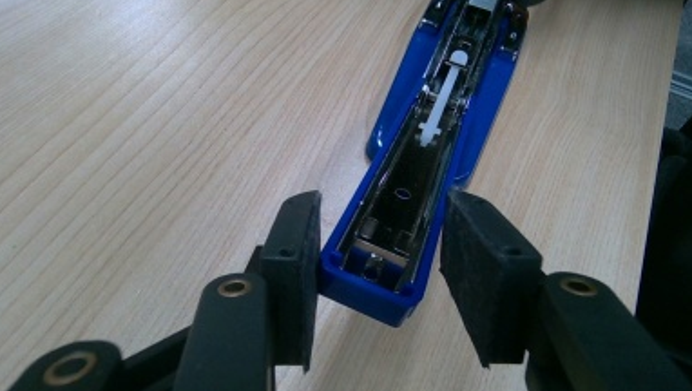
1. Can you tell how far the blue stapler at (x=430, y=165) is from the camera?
approximately 11.5 cm
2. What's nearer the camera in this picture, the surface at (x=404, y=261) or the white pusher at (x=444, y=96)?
the surface at (x=404, y=261)
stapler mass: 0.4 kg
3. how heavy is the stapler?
the stapler's mass is given as 0.4 kg.
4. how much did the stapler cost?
i can't tell the price of the stapler from a photo.
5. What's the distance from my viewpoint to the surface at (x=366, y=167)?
approximately 18.1 cm
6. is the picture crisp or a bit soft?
it's a bit soft and grainy, but the main things are still easy to make out.
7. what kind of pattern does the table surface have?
light wood grain
